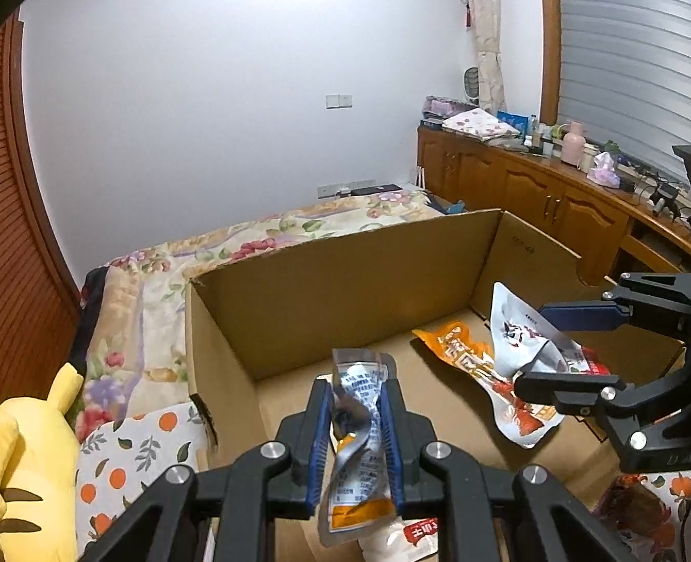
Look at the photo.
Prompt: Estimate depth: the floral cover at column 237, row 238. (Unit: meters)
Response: about 1.137 metres

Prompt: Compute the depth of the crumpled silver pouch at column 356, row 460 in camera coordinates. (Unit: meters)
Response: about 0.096 metres

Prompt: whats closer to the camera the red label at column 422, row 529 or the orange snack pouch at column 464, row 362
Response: the red label

